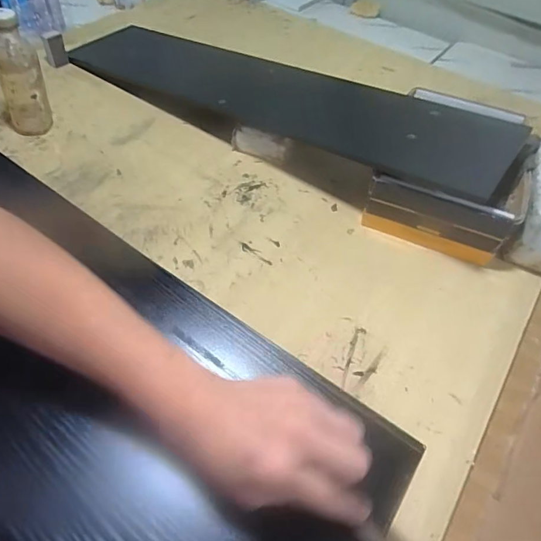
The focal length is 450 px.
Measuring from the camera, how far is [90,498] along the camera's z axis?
311 millimetres

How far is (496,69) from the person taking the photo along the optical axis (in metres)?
1.208

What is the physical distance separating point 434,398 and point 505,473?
107 mm

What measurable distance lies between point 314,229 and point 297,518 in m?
0.501

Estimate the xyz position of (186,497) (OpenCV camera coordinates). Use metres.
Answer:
(-0.059, 0.158, 0.320)

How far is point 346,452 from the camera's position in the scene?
28.5cm

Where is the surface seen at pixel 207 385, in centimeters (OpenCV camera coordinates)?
(-4.4, 7.9, 31.4)

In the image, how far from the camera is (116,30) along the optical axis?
1.123 metres

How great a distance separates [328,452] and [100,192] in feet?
2.128

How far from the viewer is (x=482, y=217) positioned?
2.195 feet

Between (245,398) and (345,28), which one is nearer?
(245,398)

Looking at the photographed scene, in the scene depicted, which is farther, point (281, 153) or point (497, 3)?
point (497, 3)

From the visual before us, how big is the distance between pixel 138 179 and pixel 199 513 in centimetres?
61.6

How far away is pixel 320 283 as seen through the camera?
68.0 cm

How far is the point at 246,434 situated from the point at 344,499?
0.252 ft

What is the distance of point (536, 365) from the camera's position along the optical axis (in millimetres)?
639

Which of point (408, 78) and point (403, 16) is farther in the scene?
point (403, 16)

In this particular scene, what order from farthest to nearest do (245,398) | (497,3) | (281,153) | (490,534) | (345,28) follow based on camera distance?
1. (345,28)
2. (497,3)
3. (281,153)
4. (490,534)
5. (245,398)

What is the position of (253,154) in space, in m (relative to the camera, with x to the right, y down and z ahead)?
(-0.033, -0.226, 0.867)

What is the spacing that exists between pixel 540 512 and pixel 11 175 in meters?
0.715

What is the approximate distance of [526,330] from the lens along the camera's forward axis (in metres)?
0.669

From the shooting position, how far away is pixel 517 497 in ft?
1.744

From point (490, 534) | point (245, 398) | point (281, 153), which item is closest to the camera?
point (245, 398)
